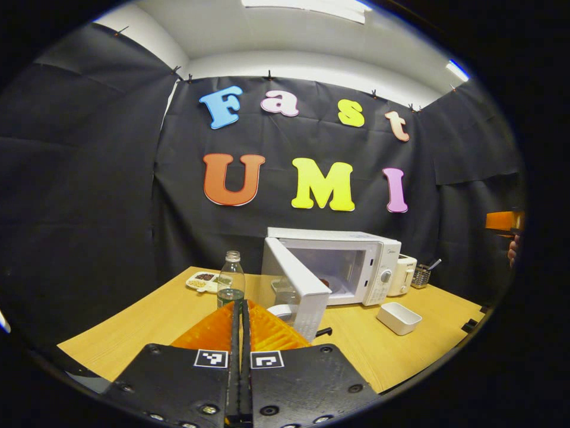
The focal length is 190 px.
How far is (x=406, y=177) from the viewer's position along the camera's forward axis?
96.2 centimetres

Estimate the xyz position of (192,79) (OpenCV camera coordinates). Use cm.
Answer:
(-52.2, -98.8, 81.0)

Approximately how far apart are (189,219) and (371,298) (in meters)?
0.811

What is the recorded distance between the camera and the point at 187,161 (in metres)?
0.794

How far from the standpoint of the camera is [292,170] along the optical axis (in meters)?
0.909

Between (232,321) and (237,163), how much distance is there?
861 millimetres

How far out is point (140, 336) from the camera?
0.211 m

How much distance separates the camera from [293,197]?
89.7 cm

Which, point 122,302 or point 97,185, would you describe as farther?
point 122,302

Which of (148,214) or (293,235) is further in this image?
(148,214)

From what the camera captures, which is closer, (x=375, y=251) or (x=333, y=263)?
(x=375, y=251)

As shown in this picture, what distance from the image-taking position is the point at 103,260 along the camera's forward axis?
0.452m

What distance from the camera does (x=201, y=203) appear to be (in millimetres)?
802

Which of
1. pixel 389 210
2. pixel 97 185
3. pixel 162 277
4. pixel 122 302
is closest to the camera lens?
pixel 97 185

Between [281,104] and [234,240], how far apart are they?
0.885 metres

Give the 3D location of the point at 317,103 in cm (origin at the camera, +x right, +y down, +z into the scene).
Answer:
(23.8, -75.1, 96.1)

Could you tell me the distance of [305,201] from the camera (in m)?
0.902

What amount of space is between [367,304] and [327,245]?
26.7cm

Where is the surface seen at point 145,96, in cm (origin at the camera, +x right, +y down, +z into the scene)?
(-62.0, -66.9, 55.3)

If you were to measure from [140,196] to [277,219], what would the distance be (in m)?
0.637

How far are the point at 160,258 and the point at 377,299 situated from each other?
0.935 metres

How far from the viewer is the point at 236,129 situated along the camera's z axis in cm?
87.5

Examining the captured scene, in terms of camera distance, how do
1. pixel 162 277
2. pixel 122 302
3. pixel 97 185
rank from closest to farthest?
pixel 97 185 → pixel 122 302 → pixel 162 277
